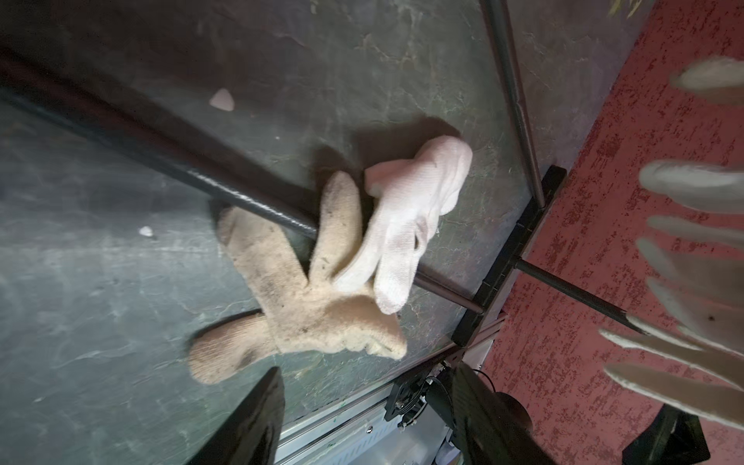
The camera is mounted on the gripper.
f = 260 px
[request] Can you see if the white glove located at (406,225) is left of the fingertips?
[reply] no
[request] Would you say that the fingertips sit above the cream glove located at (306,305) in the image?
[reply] No.
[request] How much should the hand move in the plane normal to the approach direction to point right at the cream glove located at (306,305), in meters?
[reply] It's 0.042 meters left and 0.033 meters down.
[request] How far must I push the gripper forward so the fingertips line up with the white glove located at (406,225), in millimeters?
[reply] Approximately 102 millimeters.
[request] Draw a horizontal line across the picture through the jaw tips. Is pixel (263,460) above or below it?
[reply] Pixel (263,460) appears below the jaw tips in the picture.
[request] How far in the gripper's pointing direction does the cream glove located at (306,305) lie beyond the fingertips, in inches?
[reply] Around 2.9 inches forward.
